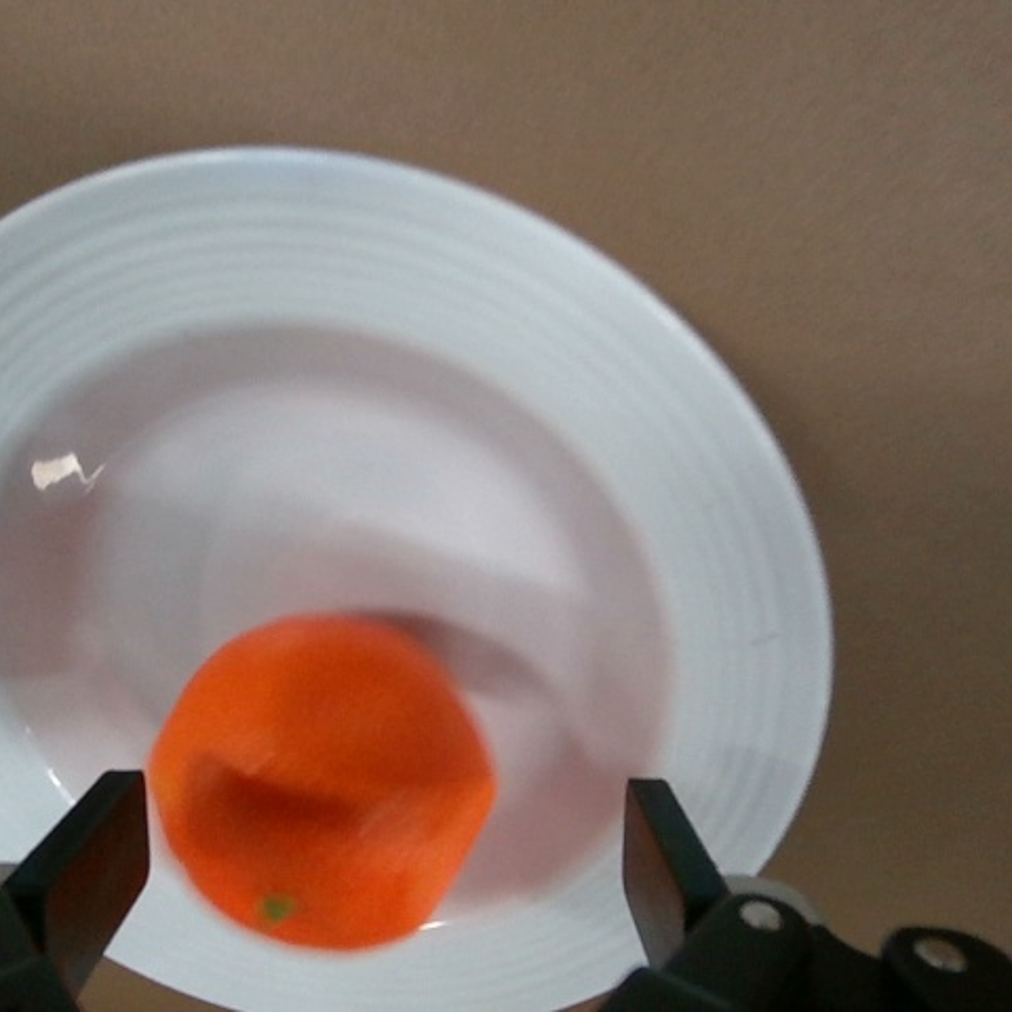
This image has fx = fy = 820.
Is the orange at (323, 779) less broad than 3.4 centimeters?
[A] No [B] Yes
[A] No
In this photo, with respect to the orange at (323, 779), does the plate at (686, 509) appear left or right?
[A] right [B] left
[A] right
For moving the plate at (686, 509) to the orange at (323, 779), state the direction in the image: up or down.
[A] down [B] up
[A] down
